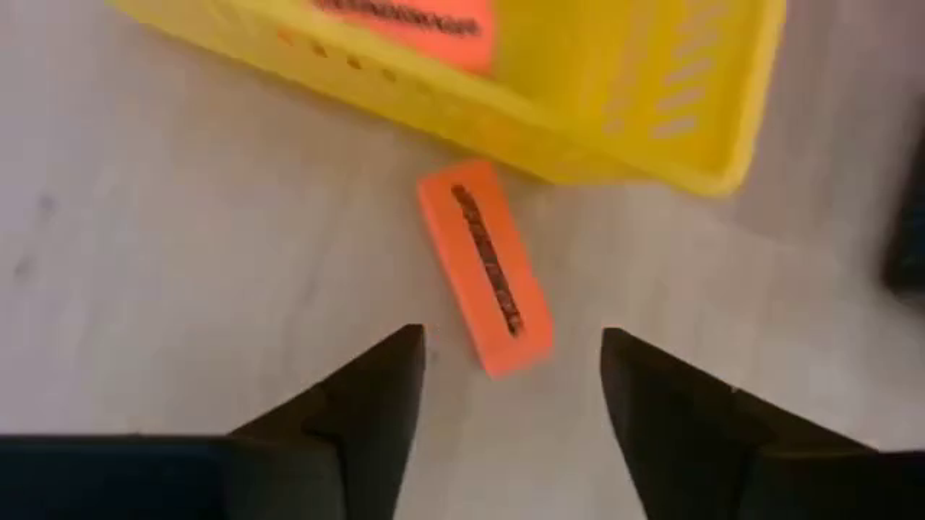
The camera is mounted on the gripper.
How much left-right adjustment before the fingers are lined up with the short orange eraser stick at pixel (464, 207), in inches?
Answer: 0.4 in left
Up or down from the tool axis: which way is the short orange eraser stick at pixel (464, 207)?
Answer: up
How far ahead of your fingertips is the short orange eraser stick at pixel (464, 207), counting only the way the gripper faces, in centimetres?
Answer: 3.3 cm
